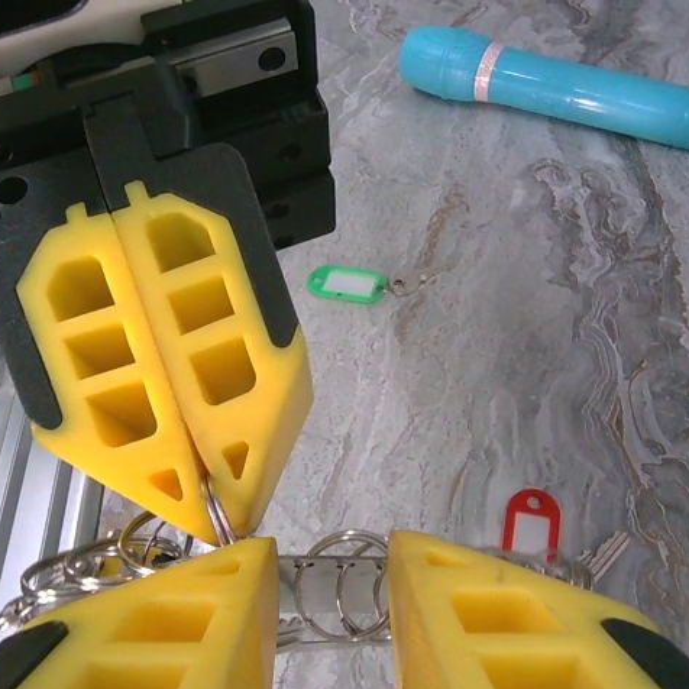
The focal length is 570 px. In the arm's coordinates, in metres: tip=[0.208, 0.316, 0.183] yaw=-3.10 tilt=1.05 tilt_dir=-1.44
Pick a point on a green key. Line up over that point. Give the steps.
Green key: at (345, 284)
Going straight down, the gripper lands at: (351, 589)
Error right in the picture ≈ -0.015 m
Error up in the picture ≈ 0.199 m
Picture right, in the arm's axes = (cos(yaw), sin(yaw)) = (cos(-3.10), sin(-3.10)) = (-0.999, -0.042)
Picture up, in the arm's axes = (-sin(yaw), cos(yaw)) = (0.042, -0.999)
Move = error right · picture right + error up · picture up = -0.015 · (-0.999, -0.042) + 0.199 · (0.042, -0.999) = (0.023, -0.198) m
Goal = tip + move = (0.208, 0.316) + (0.023, -0.198) = (0.231, 0.118) m
Distance to move = √(0.023² + (-0.198)²) = 0.199 m
Lined up before the move (within 0.02 m)? 0.199 ≥ 0.02, so no
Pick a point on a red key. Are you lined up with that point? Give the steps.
Red key: at (530, 521)
Going straight down, the gripper lands at: (351, 589)
Error right in the picture ≈ 0.062 m
Error up in the picture ≈ 0.052 m
Picture right, in the arm's axes = (cos(yaw), sin(yaw)) = (cos(-3.10), sin(-3.10)) = (-0.999, -0.042)
Picture up, in the arm's axes = (-sin(yaw), cos(yaw)) = (0.042, -0.999)
Move = error right · picture right + error up · picture up = 0.062 · (-0.999, -0.042) + 0.052 · (0.042, -0.999) = (-0.060, -0.055) m
Goal = tip + move = (0.208, 0.316) + (-0.060, -0.055) = (0.148, 0.261) m
Distance to move = √((-0.060)² + (-0.055)²) = 0.081 m
Lined up (within 0.02 m)? 0.081 ≥ 0.02, so no
